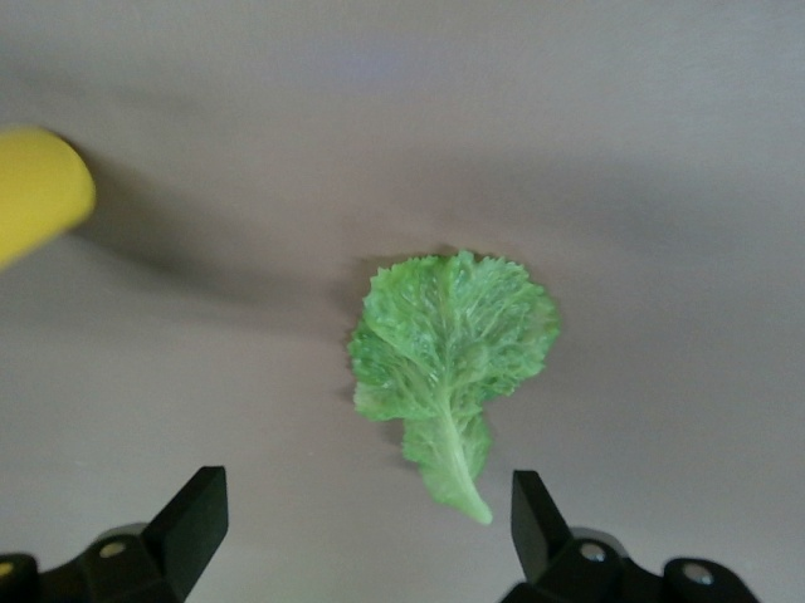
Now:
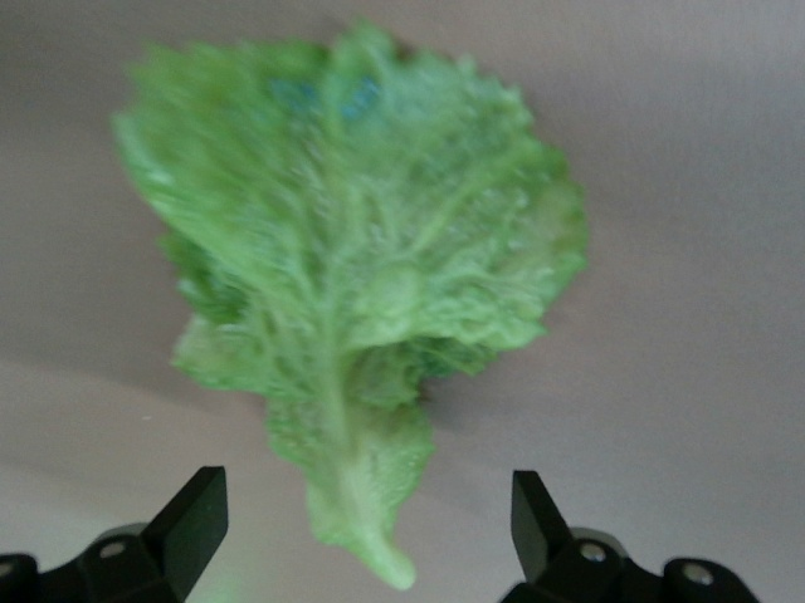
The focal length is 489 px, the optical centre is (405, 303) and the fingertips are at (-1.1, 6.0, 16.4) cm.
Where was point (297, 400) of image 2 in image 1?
[426, 419]
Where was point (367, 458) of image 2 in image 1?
[461, 448]
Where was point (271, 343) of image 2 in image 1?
[409, 391]
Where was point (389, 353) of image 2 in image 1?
[465, 389]
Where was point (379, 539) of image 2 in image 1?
[474, 493]
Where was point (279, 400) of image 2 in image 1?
[415, 421]
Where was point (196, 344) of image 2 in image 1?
[363, 398]
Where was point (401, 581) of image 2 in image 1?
[487, 518]
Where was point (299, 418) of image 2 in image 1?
[425, 430]
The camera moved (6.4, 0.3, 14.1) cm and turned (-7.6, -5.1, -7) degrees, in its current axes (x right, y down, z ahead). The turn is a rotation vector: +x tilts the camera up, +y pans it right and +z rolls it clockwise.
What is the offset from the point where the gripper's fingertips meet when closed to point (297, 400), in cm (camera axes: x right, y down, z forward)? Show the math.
Same point in image 1: (426, 419)
Lens distortion: small
Without the rotation = (426, 419) rotated by (7.6, 5.1, 7) degrees = (459, 357)
Parallax in x = 459 − 297 = 162 px
Pixels from centre = 459 − 405 = 54 px
Depth = (focal length × move right − pixels from centre × move ahead) / parallax = (489 × 6.4 − 54 × 14.1) / 162 = (3129.6 − 761.4) / 162 = 2368.2 / 162 = 14.6 cm
Right of the camera = (x − centre x) × depth / focal length = (297 − 405) × 14.6 / 489 = -3.2 cm
Down from the camera = (y − centre y) × depth / focal length = (400 − 303) × 14.6 / 489 = 2.9 cm
From the fingertips = (right, down, depth) − fingertips = (-3.2, 2.9, 14.6) − (-1.1, 6.0, 16.4) = (-2.1, -3.1, -1.8) cm
Is that point where the fingertips would close? no
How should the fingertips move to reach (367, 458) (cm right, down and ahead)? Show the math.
Same point in image 1: (461, 448)
Lens distortion: small
Without the rotation = (461, 448) rotated by (7.6, 5.1, 7) degrees = (489, 389)
Parallax in x = 489 − 367 = 122 px
Pixels from centre = 489 − 405 = 84 px
Depth = (focal length × move right − pixels from centre × move ahead) / parallax = (489 × 6.4 − 84 × 14.1) / 122 = (3129.6 − 1184.4) / 122 = 1945.2 / 122 = 15.9 cm
Right of the camera = (x − centre x) × depth / focal length = (367 − 405) × 15.9 / 489 = -1.2 cm
Down from the camera = (y − centre y) × depth / focal length = (458 − 303) × 15.9 / 489 = 5.0 cm
From the fingertips = (right, down, depth) − fingertips = (-1.2, 5.0, 15.9) − (-1.1, 6.0, 16.4) = (-0.1, -1.0, -0.5) cm
Is that point where the fingertips would close? yes
